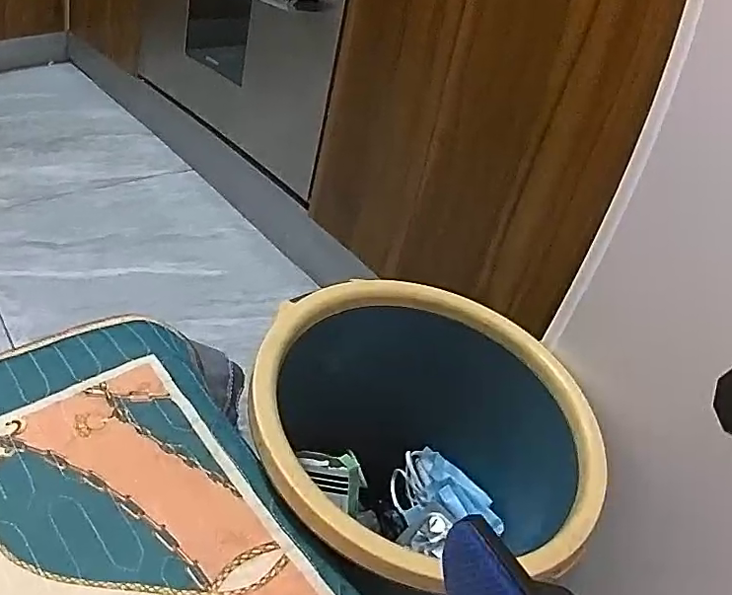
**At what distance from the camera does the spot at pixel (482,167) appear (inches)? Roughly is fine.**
Approximately 25 inches.

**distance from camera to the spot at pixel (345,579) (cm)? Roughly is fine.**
I'd estimate 32 centimeters.

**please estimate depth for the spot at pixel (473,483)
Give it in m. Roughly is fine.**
About 0.53 meters.

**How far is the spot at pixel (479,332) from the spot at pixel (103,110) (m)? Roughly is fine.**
Best guess: 1.12 meters.

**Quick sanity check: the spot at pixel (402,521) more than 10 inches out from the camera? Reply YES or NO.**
YES

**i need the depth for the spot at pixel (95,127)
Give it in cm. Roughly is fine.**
It's roughly 118 centimeters from the lens.

